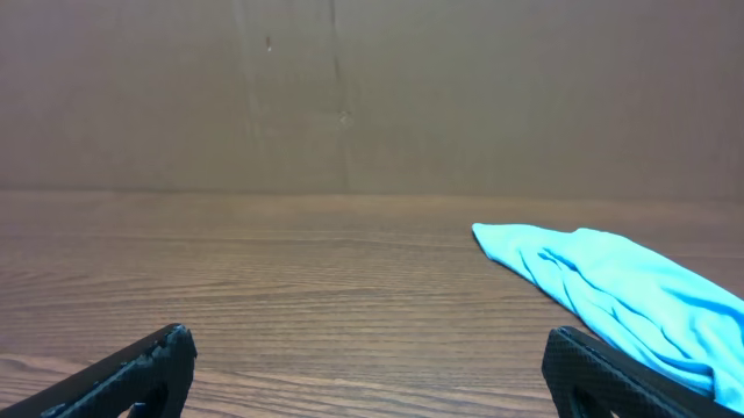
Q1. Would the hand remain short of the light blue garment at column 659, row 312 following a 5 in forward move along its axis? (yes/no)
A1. yes

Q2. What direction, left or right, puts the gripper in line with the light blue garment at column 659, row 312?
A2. right

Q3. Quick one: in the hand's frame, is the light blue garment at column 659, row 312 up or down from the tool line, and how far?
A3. 6.0 in down

